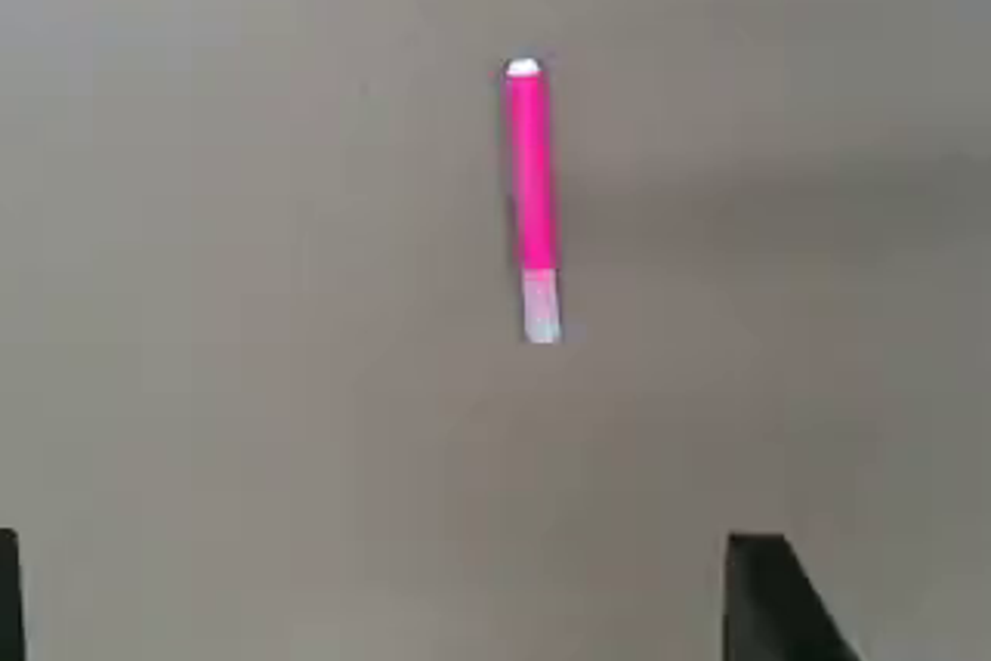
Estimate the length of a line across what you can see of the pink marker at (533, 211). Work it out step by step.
Actual span ≈ 13.4 cm
Opposite edges: (524, 59), (542, 343)
Apparent span = √((542 - 524)² + (343 - 59)²) = 285 px
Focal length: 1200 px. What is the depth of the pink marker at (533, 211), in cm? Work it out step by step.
Distance = focal length · actual span / apparent span = 1200 · 13.4 / 285 = 56.4 cm
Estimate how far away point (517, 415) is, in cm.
58.2
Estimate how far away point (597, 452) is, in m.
0.585
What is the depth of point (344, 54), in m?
0.550
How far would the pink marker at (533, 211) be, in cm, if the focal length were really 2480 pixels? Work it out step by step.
Distance = focal length · actual span / apparent span = 2480 · 13.4 / 285 = 116.6 cm
